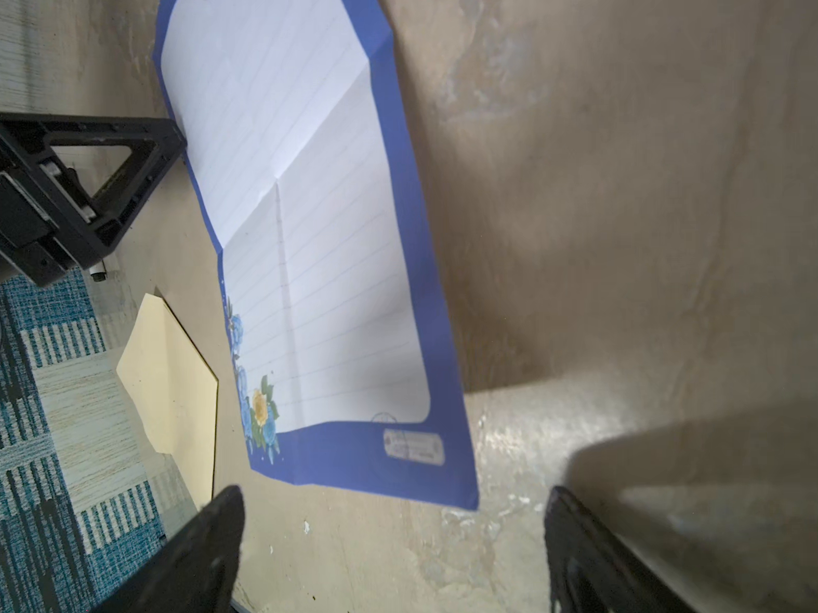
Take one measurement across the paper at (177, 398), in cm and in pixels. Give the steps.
True size ≈ 16.3 cm
Edge pixels: (137, 315), (213, 473)
Apparent size = √((213 - 137)² + (473 - 315)²) = 175 px
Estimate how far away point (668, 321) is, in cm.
7.7
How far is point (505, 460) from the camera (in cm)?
11.2
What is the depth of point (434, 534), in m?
0.142
